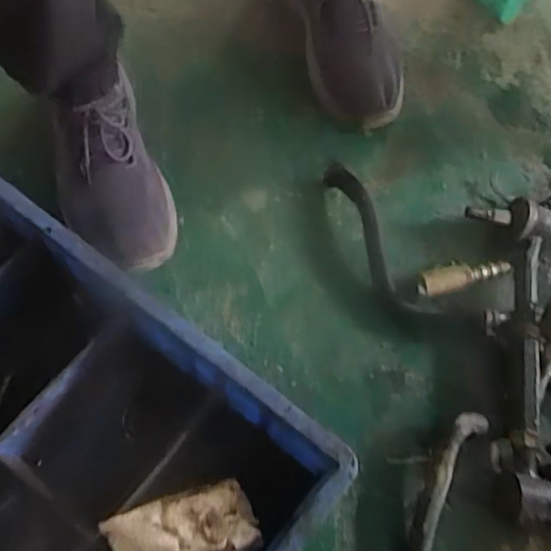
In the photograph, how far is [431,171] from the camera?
634mm

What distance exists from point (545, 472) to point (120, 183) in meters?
0.440

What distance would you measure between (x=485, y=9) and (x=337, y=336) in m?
0.469

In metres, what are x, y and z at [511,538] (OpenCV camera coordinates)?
(0.192, 0.214, 0.476)

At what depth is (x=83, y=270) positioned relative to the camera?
49.2cm

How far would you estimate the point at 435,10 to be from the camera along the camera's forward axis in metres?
0.744

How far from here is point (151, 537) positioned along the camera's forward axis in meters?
0.379

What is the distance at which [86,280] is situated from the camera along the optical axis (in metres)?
0.494

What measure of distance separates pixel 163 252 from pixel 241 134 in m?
0.185

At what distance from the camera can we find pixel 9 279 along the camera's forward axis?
50.4 cm

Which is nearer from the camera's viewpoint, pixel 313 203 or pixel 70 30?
pixel 70 30

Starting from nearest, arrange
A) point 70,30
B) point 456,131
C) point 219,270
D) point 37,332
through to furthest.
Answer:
point 70,30 → point 37,332 → point 219,270 → point 456,131

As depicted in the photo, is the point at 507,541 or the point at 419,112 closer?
the point at 507,541

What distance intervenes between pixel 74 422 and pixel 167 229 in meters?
0.193

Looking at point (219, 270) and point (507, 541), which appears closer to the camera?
point (507, 541)

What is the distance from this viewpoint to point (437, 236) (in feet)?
1.969

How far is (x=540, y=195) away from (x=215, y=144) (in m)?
0.344

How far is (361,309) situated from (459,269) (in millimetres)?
98

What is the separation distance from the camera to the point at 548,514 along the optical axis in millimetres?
447

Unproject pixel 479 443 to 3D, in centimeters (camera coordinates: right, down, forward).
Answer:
(17.7, 14.6, 51.1)

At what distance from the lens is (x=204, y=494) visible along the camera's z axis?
1.360 feet

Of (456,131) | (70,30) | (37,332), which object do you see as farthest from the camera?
(456,131)

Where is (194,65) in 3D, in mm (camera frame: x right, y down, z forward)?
(-96, -246, 696)
